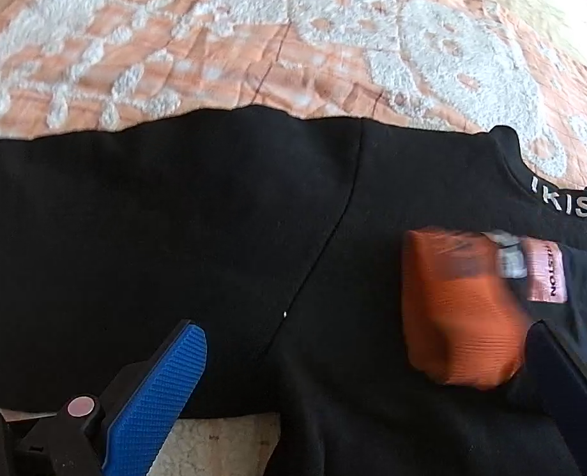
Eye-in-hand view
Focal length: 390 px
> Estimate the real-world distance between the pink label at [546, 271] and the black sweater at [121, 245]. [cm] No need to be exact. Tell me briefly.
I'd say 24 centimeters.
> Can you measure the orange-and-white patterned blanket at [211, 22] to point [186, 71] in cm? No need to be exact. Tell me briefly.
They're about 7 centimeters apart.
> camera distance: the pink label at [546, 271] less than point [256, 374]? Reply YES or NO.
NO
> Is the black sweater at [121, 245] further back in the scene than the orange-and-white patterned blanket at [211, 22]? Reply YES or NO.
NO
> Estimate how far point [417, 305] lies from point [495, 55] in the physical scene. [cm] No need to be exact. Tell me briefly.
About 34 centimeters.
